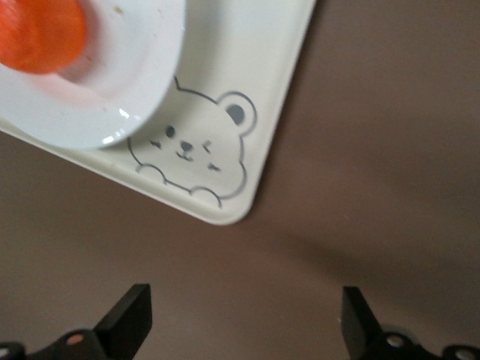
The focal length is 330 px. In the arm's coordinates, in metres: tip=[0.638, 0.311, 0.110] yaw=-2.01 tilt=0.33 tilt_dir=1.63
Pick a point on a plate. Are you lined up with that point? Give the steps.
Plate: at (90, 105)
Where the gripper would land: (294, 212)
Error right in the picture ≈ -0.174 m
Error up in the picture ≈ 0.088 m
Picture right, in the arm's axes = (cos(yaw), sin(yaw)) = (cos(-2.01), sin(-2.01)) = (-0.425, -0.905)
Picture up, in the arm's axes = (-sin(yaw), cos(yaw)) = (0.905, -0.425)
Move = error right × picture right + error up × picture up = -0.174 × (-0.425, -0.905) + 0.088 × (0.905, -0.425) = (0.154, 0.120) m
Goal = tip + move = (0.638, 0.311) + (0.154, 0.120) = (0.792, 0.431) m
Distance to move = √(0.154² + 0.120²) = 0.195 m
Lined up (within 0.02 m)? 0.195 ≥ 0.02, so no
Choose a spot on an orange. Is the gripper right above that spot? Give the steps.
Orange: at (42, 15)
Where the gripper would land: (294, 212)
Error right in the picture ≈ -0.169 m
Error up in the picture ≈ 0.151 m
Picture right, in the arm's axes = (cos(yaw), sin(yaw)) = (cos(-2.01), sin(-2.01)) = (-0.425, -0.905)
Picture up, in the arm's axes = (-sin(yaw), cos(yaw)) = (0.905, -0.425)
Move = error right × picture right + error up × picture up = -0.169 × (-0.425, -0.905) + 0.151 × (0.905, -0.425) = (0.208, 0.089) m
Goal = tip + move = (0.638, 0.311) + (0.208, 0.089) = (0.846, 0.400) m
Distance to move = √(0.208² + 0.089²) = 0.226 m
Lined up (within 0.02 m)? 0.226 ≥ 0.02, so no
